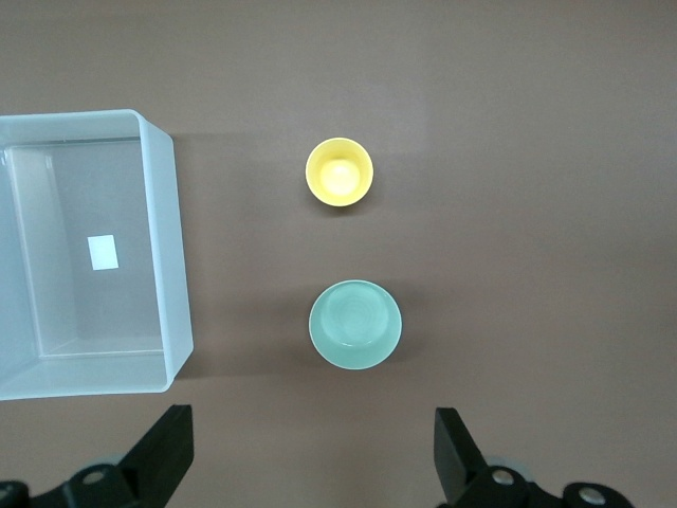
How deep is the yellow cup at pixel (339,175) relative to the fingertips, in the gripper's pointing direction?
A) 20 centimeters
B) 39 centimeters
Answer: B)
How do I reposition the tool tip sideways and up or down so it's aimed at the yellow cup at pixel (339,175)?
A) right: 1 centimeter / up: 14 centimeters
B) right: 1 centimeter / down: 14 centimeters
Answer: A)
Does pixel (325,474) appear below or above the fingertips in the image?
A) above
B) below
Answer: B)
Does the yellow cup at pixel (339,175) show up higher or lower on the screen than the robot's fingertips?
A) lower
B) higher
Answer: B)
